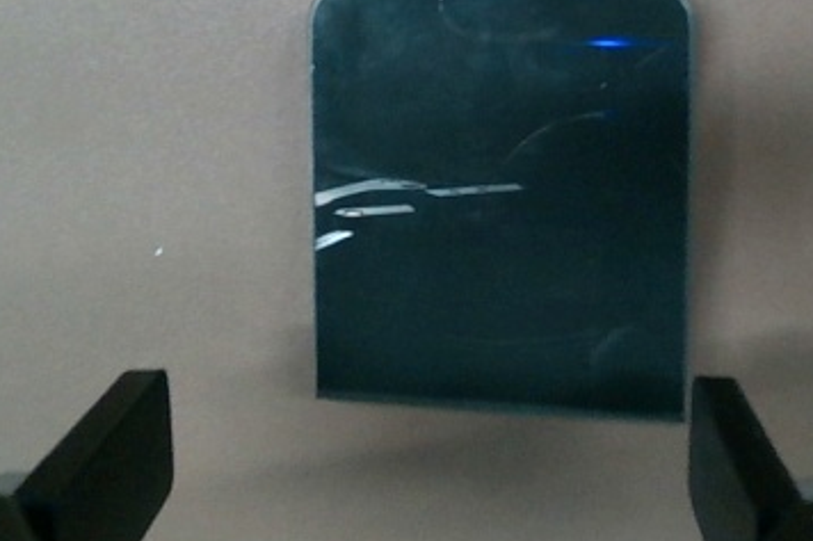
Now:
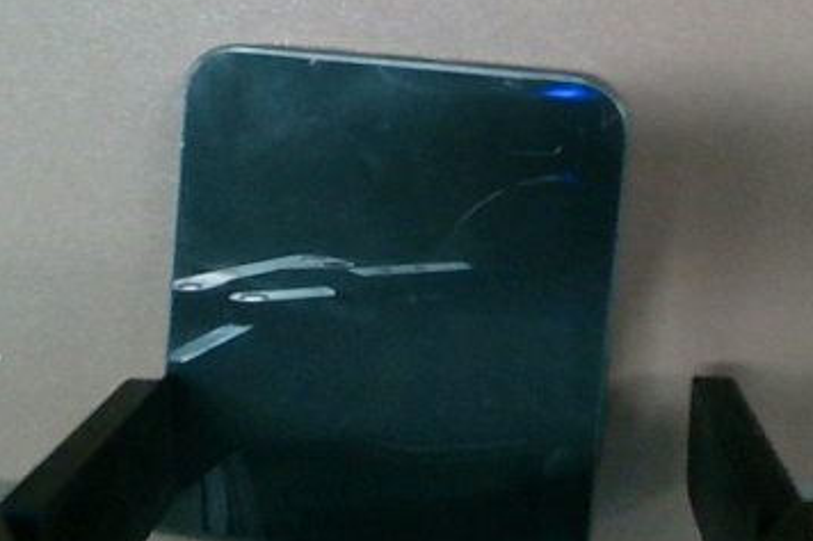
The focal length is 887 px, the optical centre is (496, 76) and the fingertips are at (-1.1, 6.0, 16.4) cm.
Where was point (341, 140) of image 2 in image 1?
[446, 52]
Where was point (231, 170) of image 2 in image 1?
[356, 84]
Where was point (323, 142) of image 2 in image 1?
[432, 55]
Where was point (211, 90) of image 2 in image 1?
[333, 18]
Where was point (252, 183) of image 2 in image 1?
[374, 94]
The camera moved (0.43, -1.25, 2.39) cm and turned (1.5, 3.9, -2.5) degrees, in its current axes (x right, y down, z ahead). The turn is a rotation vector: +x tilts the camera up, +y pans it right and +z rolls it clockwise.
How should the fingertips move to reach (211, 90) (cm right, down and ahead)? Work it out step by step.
In image 1: (333, 18)
Lens distortion: small
With the camera's turn undone = (333, 18) rotated by (-1.5, -3.9, 2.5) degrees = (272, 32)
Shift in x = 272 − 211 = 61 px
Pixels from centre = 272 − 496 = -224 px
Depth = (focal length × move right − pixels from centre × move ahead) / shift = (887 × 0.43 − (-224) × 2.39) / 61 = (381.41 − (-535.36)) / 61 = 916.77 / 61 = 15.0 cm
Right of the camera = (x − centre x) × depth / focal length = (211 − 496) × 15.0 / 887 = -4.8 cm
Down from the camera = (y − centre y) × depth / focal length = (90 − 76) × 15.0 / 887 = 0.2 cm
From the fingertips = (right, down, depth) − fingertips = (-4.8, 0.2, 15.0) − (-1.1, 6.0, 16.4) = (-3.7, -5.8, -1.4) cm
Would the fingertips close on that exact spot? no
